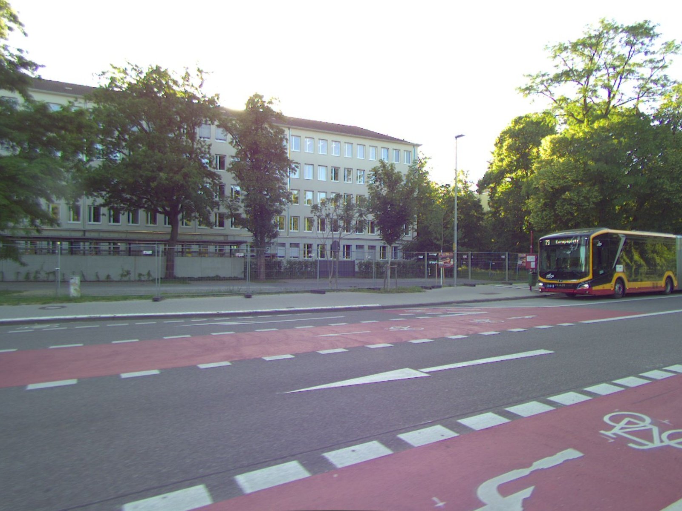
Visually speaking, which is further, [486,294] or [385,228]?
[385,228]

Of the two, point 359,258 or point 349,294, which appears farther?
point 359,258

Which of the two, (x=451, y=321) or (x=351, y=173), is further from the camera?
(x=351, y=173)

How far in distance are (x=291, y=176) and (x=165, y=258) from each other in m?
20.4

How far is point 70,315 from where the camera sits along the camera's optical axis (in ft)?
39.1

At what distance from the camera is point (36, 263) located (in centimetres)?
3315

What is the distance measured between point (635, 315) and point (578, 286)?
7776 millimetres

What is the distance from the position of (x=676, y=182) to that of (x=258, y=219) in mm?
33248

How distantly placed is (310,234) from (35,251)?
93.0 ft

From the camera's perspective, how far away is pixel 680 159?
3378 centimetres

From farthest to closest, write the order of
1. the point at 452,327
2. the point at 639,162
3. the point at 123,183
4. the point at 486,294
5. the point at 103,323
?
the point at 639,162 → the point at 123,183 → the point at 486,294 → the point at 103,323 → the point at 452,327

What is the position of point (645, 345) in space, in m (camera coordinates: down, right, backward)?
(1.52, 5.34, -7.41)

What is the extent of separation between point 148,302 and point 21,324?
13.6ft

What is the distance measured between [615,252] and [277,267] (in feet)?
91.6

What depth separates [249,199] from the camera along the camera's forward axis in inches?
1343

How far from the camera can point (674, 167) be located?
31.6 metres

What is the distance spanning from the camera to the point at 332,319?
1124 cm

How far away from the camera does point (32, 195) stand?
811 inches

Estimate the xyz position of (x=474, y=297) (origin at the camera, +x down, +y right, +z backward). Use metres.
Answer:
(1.77, 5.88, -18.56)

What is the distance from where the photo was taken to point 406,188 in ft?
68.8

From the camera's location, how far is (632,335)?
8.46m

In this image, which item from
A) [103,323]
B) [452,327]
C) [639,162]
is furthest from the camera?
[639,162]

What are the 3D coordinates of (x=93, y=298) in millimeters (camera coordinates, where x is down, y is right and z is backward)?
(1486, -8831, -14831)
